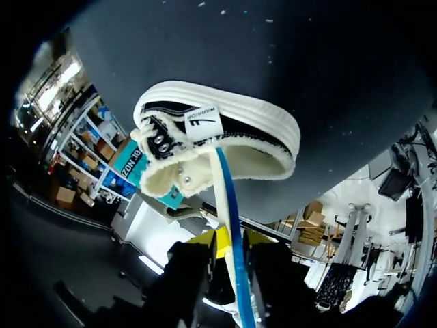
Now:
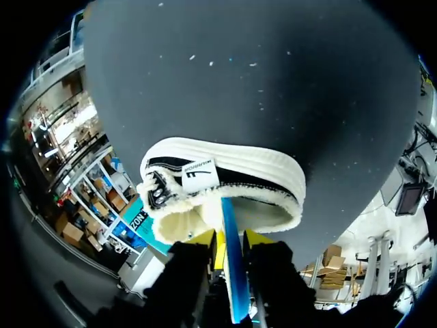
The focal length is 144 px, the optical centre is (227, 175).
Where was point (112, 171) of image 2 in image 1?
[99, 121]
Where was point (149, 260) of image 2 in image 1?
[139, 205]
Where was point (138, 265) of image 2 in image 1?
[128, 213]
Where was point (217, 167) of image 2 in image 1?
[221, 116]
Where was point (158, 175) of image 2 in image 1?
[156, 120]
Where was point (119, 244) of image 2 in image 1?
[109, 195]
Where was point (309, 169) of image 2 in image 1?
[306, 129]
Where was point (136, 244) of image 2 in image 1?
[126, 191]
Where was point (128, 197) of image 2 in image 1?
[116, 145]
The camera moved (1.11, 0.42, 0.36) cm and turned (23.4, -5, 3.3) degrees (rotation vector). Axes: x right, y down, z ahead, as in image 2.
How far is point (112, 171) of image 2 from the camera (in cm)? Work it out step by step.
Match in image 1: (99, 121)
Lens distortion: too large to triangulate
Depth ≈ 202.7 cm
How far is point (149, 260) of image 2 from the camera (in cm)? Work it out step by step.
Match in image 1: (139, 205)
Lens distortion: too large to triangulate
Depth ≈ 297.2 cm
